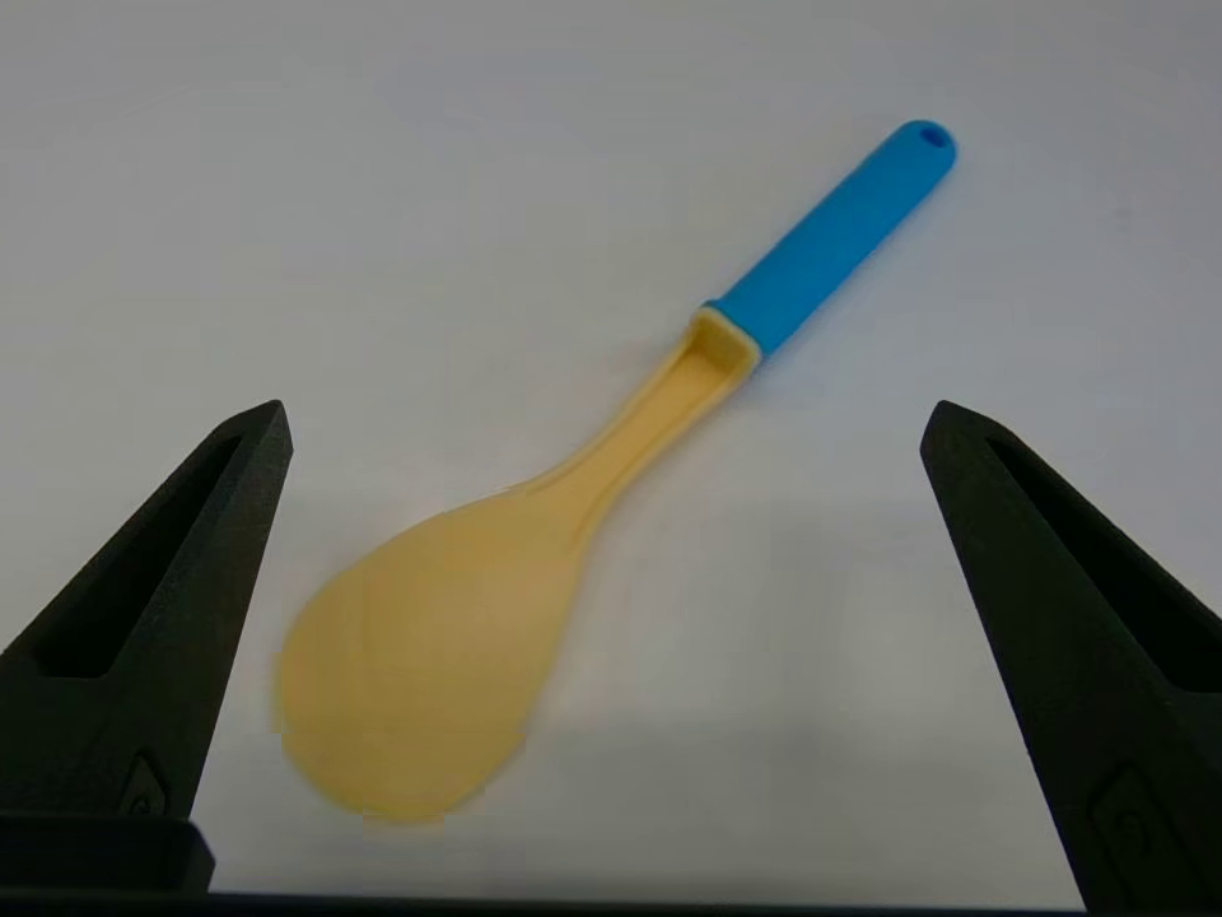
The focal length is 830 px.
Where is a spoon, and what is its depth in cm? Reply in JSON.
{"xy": [526, 559], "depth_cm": 18.2}
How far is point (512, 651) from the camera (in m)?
0.177
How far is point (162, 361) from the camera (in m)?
0.206
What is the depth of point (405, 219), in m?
0.220
